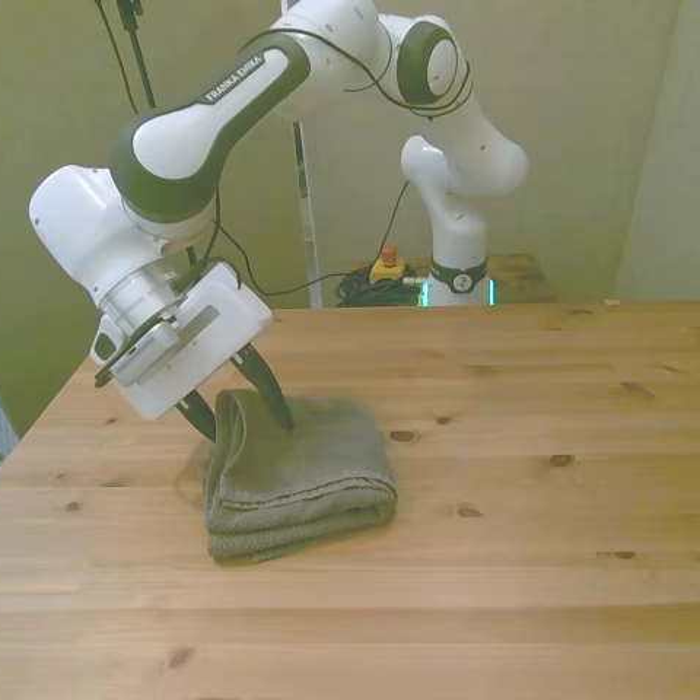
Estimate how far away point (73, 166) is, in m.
0.584
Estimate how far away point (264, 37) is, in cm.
60.4
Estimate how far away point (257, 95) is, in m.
0.578
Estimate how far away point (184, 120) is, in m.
0.532
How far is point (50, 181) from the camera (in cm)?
56.5
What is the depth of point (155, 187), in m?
0.516
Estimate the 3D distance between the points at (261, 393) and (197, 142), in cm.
25.2
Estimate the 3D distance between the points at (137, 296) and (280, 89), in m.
0.258
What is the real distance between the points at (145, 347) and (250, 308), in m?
0.133
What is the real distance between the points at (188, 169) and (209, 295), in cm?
12.0
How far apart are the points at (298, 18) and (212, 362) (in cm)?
40.8
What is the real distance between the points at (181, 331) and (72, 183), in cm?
17.8
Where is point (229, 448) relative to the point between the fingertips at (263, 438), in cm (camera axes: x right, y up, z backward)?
-3.9, -1.2, -0.6
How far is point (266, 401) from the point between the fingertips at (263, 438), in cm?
5.3
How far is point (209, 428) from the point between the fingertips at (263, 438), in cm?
6.1
